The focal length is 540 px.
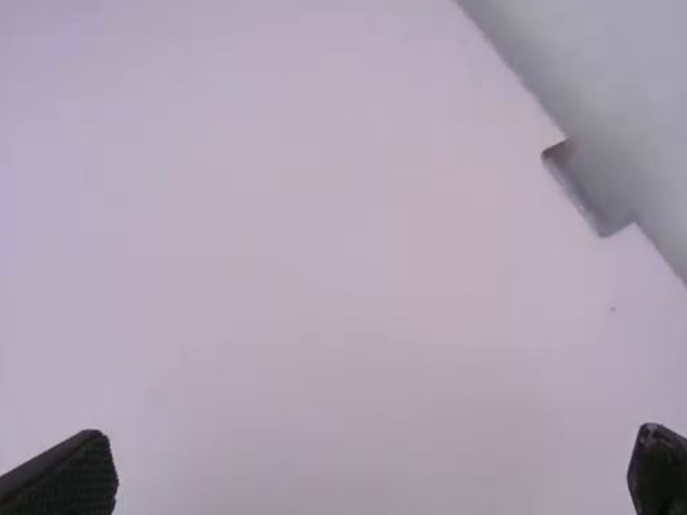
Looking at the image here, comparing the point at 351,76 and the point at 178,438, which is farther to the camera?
the point at 351,76

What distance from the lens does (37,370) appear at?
0.213m

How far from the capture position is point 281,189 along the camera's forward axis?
273mm

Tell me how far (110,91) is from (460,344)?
8.52 inches

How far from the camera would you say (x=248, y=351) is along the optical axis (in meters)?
0.234

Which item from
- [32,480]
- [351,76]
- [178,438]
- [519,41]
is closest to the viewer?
[32,480]

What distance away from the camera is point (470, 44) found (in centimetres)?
35.9

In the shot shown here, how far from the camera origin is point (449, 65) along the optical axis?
34.4cm

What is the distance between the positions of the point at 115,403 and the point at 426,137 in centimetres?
21.1

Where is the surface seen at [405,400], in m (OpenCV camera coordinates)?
(0.028, 0.064, 0.240)

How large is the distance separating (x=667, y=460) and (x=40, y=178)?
0.853 ft

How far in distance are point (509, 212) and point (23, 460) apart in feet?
0.836

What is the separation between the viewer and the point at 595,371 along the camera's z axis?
0.881 feet

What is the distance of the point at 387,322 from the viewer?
255 millimetres

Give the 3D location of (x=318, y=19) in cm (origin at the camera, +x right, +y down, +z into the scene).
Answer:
(-1.5, -14.7, 33.3)

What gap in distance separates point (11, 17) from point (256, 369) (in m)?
0.223

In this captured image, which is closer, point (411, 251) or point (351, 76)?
point (411, 251)

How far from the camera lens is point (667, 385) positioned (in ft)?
0.900

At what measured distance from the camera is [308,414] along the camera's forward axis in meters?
0.228

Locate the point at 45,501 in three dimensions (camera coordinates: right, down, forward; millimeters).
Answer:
(-43, 35, 78)

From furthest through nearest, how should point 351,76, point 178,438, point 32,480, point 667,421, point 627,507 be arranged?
point 351,76
point 667,421
point 627,507
point 178,438
point 32,480

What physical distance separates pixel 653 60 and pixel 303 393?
269mm

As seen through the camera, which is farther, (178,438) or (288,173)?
(288,173)
